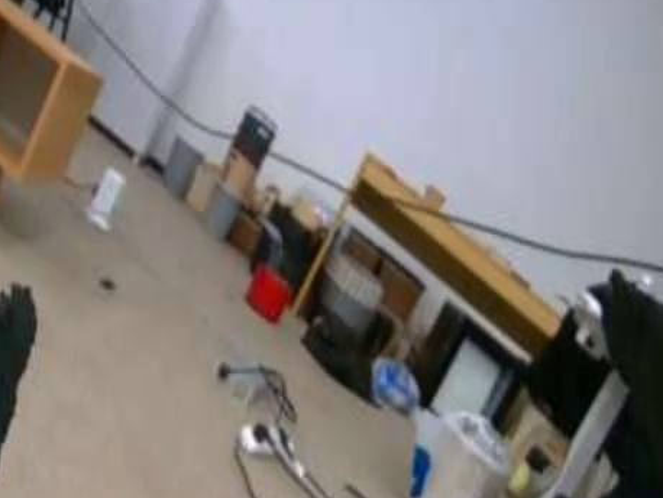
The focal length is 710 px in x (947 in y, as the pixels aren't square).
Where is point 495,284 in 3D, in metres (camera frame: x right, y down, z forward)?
(0.769, 0.133, 3.419)

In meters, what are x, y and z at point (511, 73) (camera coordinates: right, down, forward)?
(1.137, -0.831, 4.696)

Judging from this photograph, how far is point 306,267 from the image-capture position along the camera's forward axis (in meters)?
3.68

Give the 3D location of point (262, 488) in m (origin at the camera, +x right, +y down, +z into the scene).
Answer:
(-0.156, 0.409, 1.568)

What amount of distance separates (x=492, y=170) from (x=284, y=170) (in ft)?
4.43

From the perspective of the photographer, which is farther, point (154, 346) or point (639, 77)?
point (639, 77)

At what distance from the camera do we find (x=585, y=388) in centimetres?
251.1

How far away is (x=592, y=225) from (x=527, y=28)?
3.441 ft

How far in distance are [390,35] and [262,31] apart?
809mm

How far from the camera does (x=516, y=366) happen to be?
380.4 cm

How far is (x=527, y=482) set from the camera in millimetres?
2610

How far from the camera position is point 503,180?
473.6 cm

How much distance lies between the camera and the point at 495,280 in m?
3.42

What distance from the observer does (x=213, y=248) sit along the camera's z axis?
376.3 centimetres

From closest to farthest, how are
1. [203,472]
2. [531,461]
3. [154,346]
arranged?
[203,472]
[154,346]
[531,461]

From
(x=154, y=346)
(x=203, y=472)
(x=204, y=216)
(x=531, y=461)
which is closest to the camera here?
(x=203, y=472)

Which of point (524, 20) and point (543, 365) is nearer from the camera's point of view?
point (543, 365)

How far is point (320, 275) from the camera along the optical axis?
3839 mm

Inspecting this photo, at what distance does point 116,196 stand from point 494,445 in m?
1.42

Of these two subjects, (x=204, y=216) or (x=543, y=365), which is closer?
(x=543, y=365)

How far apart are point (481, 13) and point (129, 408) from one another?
3.76m

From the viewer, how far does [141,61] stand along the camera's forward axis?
4441mm

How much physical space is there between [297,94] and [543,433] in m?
2.55
